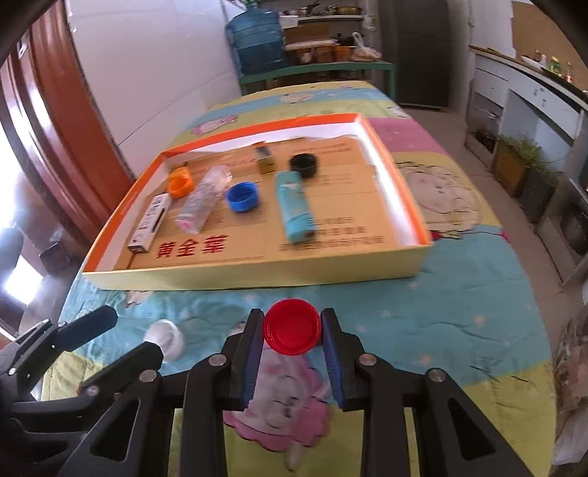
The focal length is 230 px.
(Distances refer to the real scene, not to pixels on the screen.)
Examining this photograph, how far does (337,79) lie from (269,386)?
80.45 inches

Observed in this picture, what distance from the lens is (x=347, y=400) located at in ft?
0.199

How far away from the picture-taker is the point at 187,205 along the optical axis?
20.3cm

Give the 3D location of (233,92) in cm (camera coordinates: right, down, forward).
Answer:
(-28.0, -69.7, 91.9)

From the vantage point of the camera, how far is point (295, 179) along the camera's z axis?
0.212 metres

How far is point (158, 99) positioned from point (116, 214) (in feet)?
1.201

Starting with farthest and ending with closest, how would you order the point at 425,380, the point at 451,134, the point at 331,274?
the point at 451,134
the point at 331,274
the point at 425,380

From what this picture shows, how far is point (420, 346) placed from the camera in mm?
112

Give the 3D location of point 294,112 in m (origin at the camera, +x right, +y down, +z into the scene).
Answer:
(0.002, -0.240, 0.398)

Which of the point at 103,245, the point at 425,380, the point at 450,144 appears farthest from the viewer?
the point at 450,144

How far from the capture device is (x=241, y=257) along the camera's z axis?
17.8cm

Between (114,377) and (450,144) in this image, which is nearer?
(114,377)

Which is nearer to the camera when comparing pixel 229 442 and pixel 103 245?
pixel 229 442

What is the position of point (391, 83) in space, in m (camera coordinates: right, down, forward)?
(0.518, -0.846, 0.973)

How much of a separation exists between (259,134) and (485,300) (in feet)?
1.027

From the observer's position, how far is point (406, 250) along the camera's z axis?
0.400 ft

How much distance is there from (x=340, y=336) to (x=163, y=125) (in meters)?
0.561

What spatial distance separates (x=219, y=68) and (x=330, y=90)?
57.7cm

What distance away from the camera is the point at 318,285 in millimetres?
151

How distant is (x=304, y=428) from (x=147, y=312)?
14.8 cm

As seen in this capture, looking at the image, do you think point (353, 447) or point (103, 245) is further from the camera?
point (103, 245)

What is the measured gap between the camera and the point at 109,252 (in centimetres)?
20.1

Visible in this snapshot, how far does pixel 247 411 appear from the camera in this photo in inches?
4.05
